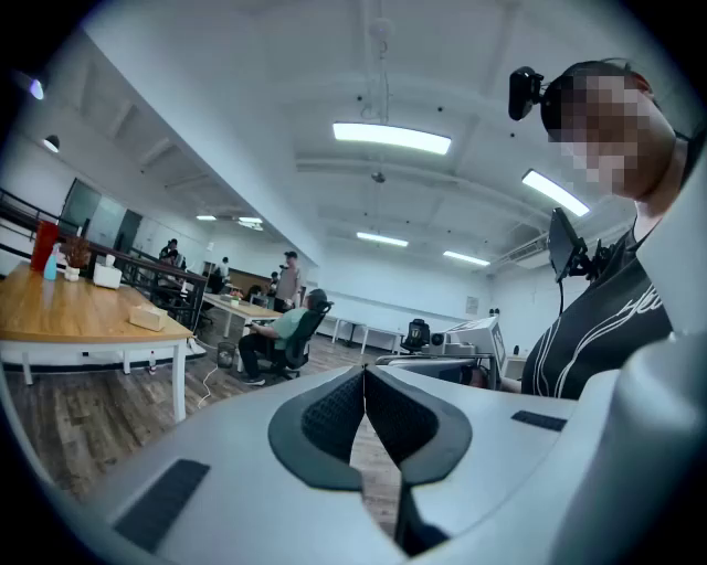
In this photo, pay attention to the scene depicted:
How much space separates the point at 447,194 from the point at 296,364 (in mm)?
3679

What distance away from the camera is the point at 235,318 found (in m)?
3.904

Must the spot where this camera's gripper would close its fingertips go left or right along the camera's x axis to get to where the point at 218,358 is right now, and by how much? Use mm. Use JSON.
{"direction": "left", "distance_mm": 1764}

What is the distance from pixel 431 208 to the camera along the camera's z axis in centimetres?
325.6

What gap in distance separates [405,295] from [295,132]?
4711 millimetres

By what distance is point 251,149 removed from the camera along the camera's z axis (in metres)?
1.713

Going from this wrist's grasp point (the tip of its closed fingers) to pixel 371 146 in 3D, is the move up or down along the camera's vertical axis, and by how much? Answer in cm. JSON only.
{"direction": "up", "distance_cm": 225.3}

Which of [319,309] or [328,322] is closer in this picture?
[319,309]

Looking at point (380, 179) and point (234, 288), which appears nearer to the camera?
point (380, 179)

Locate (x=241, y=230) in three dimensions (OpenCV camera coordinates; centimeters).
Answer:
(-433.5, -193.3, 527.1)

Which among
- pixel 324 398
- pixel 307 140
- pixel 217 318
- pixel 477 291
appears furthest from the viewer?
pixel 477 291

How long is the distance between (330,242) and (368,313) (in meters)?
2.589

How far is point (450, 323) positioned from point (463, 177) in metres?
4.050

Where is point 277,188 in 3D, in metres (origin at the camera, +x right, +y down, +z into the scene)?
(-1.422, -1.652, 2.529)

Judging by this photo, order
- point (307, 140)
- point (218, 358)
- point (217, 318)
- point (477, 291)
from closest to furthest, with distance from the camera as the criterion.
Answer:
point (218, 358)
point (307, 140)
point (217, 318)
point (477, 291)

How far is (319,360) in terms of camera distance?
9.861 feet

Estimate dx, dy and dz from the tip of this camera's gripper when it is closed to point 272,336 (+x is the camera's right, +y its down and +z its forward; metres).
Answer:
(-0.890, 0.491, 1.435)

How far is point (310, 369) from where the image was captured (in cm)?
249.6

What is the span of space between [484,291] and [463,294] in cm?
82.6

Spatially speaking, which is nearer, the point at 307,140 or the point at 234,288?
the point at 307,140

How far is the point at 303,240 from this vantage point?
386.9cm

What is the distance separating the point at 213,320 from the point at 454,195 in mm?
5739

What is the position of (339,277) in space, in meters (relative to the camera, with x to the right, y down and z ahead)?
(-0.608, -0.154, 5.143)

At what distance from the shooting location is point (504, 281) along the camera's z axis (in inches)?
166.97

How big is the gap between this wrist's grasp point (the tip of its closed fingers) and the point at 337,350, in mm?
4151

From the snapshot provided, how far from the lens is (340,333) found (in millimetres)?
4884

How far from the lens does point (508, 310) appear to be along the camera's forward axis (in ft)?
12.508
